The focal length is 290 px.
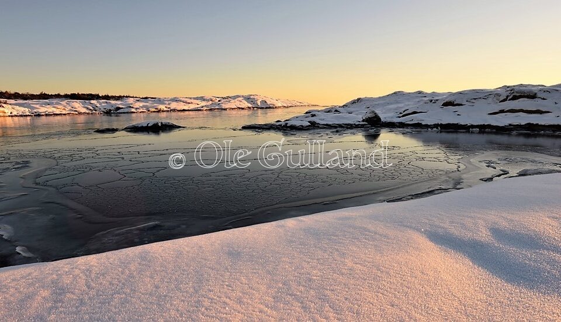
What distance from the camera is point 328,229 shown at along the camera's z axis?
8.80 feet

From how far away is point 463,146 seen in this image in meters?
12.3

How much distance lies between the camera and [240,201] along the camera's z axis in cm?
519

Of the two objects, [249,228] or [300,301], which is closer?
[300,301]

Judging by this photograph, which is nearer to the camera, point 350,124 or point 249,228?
point 249,228

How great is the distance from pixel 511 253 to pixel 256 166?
6930 millimetres

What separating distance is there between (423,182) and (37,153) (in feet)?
44.9

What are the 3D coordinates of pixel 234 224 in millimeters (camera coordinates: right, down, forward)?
(-662, 904, 4105)

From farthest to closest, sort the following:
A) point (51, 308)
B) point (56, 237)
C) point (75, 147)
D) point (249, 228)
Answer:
point (75, 147) → point (56, 237) → point (249, 228) → point (51, 308)

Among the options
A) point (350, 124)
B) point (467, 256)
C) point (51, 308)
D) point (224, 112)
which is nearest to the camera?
point (51, 308)

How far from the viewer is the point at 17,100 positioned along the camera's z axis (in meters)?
69.3

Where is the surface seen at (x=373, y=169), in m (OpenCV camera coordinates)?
(2.54, 0.23, 7.84)

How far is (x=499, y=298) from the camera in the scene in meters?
1.47

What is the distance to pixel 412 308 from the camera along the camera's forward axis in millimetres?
1396

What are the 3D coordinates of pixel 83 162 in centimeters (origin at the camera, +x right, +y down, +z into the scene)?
(-634, 5, 928)

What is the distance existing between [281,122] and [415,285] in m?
23.9

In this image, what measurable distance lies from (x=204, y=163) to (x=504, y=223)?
7.74 m

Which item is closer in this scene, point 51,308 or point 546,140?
point 51,308

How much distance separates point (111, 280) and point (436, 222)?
2645 millimetres

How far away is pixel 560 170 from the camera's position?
22.0 ft

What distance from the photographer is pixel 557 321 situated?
1.28 metres

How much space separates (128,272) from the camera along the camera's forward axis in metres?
1.88

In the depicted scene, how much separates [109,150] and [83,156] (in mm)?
1652
